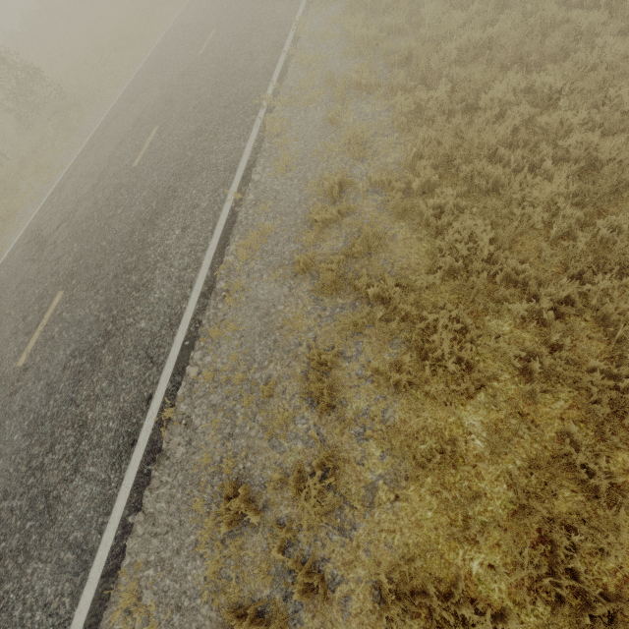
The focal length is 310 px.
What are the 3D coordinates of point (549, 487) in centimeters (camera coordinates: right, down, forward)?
(246, 181, 329)

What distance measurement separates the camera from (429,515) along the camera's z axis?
361cm

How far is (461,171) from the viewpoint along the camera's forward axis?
556 centimetres

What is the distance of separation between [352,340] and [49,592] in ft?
17.2

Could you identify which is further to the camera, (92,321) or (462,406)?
(92,321)

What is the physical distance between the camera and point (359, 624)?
129 inches

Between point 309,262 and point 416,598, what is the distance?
15.0ft

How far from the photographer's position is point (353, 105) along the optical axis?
7.51m

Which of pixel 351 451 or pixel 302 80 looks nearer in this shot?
pixel 351 451

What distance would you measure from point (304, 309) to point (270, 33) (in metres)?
10.7

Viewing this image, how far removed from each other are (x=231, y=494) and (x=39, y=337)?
5.62 m

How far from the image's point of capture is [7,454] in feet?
17.6

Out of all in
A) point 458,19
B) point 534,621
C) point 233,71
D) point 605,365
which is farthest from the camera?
point 233,71

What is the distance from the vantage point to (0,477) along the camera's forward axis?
17.0 ft

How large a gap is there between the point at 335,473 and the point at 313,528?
0.66 metres

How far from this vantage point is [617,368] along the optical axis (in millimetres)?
3633

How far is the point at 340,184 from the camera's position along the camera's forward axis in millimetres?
6129

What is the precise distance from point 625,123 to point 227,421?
7.67 meters

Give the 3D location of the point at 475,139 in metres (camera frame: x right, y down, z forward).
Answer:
(2.66, -2.90, 5.21)

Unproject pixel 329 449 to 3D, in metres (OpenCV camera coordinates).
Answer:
(0.20, 1.77, 4.11)

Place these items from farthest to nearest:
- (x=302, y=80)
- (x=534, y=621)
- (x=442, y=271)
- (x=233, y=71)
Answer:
(x=233, y=71)
(x=302, y=80)
(x=442, y=271)
(x=534, y=621)

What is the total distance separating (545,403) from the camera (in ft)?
12.5
